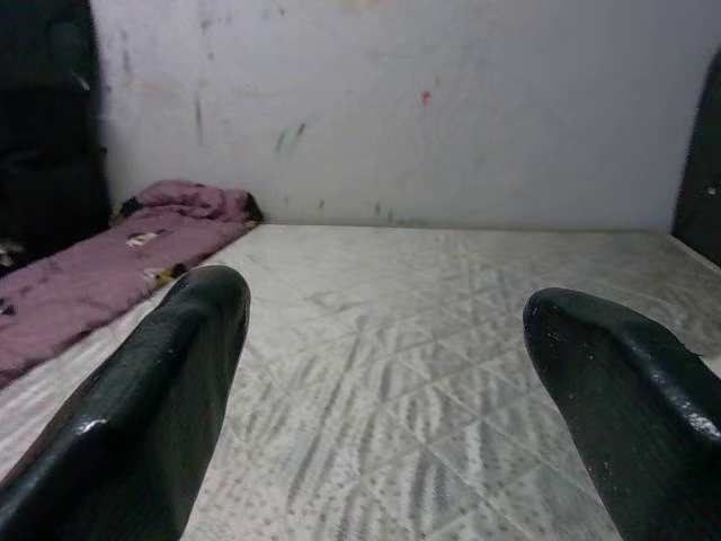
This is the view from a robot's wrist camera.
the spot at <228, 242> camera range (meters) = 1.330
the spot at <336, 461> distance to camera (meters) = 0.556
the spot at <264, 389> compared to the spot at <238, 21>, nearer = spot at <264, 389>
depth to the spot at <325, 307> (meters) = 0.943
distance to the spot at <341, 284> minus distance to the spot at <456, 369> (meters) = 0.317
